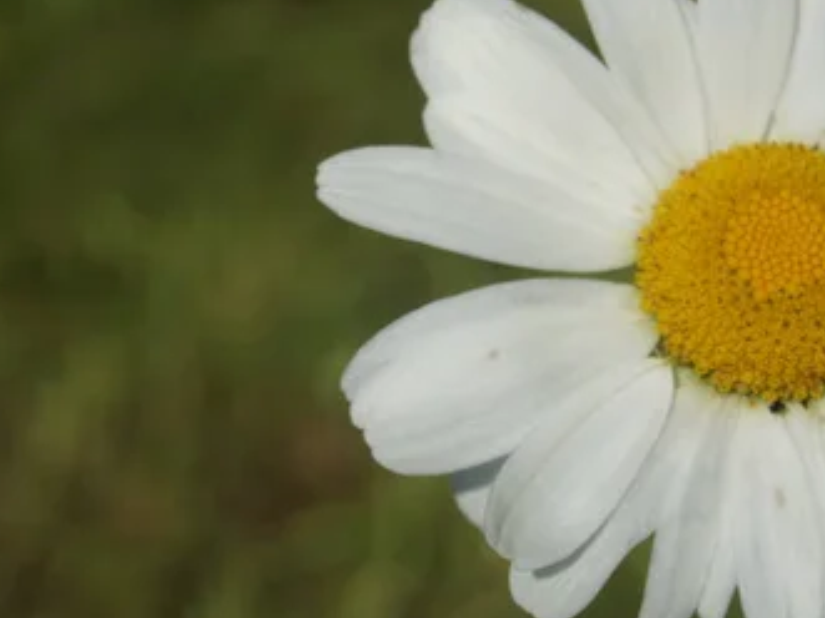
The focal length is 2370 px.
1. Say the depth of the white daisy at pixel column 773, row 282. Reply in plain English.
Maybe 13.4 cm.
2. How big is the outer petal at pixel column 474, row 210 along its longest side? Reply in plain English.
Approximately 1.8 cm.
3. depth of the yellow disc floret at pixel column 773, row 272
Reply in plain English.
About 13.4 cm.
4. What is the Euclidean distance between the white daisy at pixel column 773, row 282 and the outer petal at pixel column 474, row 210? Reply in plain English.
1.7 cm
